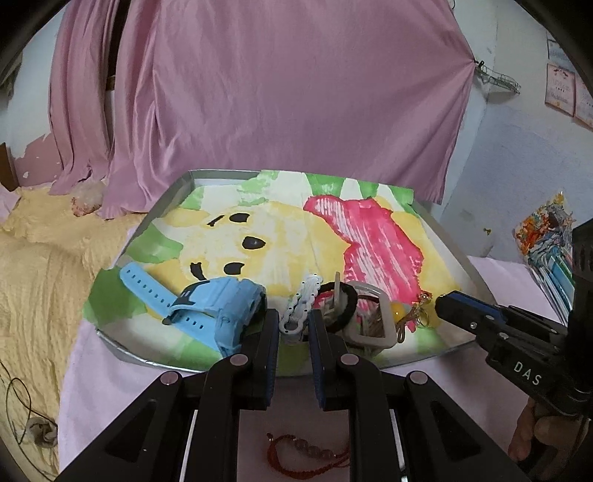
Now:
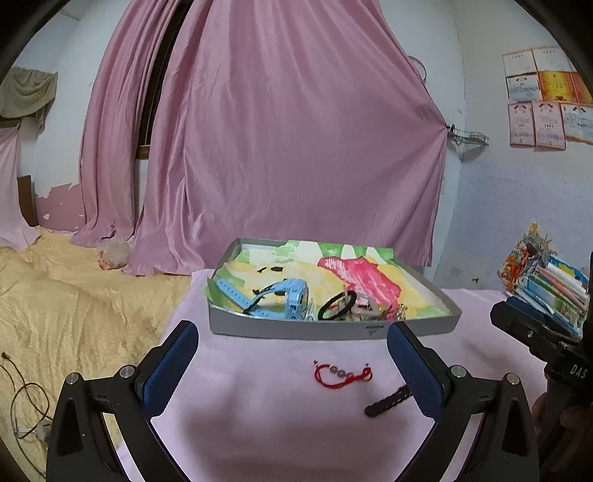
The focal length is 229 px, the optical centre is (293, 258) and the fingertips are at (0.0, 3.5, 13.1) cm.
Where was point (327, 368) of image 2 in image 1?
[289, 443]
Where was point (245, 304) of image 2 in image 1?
[165, 309]
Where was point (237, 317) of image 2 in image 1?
[131, 356]
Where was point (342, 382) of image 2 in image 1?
[314, 469]
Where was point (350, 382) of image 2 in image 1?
[326, 469]
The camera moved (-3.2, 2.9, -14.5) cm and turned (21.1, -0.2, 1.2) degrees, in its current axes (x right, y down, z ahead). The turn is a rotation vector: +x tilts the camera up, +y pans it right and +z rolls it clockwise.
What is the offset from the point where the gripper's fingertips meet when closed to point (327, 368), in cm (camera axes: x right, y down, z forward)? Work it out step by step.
Same point in image 1: (289, 443)
Lens distortion: too large to triangulate
Depth by eye ≈ 20.3 cm
Right of the camera ≈ 3.3 cm
Down from the camera ≈ 10.8 cm
From the fingertips = (right, down, depth) - fingertips = (3.3, 10.8, 20.3) - (0.0, 3.5, 13.1) = (3.3, 7.3, 7.2) cm
Between the fingers? no
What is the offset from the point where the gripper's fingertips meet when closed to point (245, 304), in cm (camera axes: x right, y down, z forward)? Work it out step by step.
Same point in image 1: (165, 309)
Lens distortion: noticeable, but triangulation still works here
With the camera's turn undone = (165, 309) rotated by (-21.1, 0.2, -1.2) degrees = (146, 414)
Shift in y = 414 - 304 = 110 px
Pixels from centre = 414 - 258 = 156 px
Depth = (focal length * move down - pixels from centre * move ahead) / shift = (229 * 2.9 - 156 * (-14.5)) / 110 = (664.1 - (-2262)) / 110 = 2926.1 / 110 = 26.6 cm
Right of the camera ≈ -5.7 cm
Down from the camera ≈ 5.6 cm
From the fingertips = (right, down, depth) - fingertips = (-5.7, 5.6, 26.6) - (0.0, 3.5, 13.1) = (-5.7, 2.1, 13.5) cm
Between the fingers? no
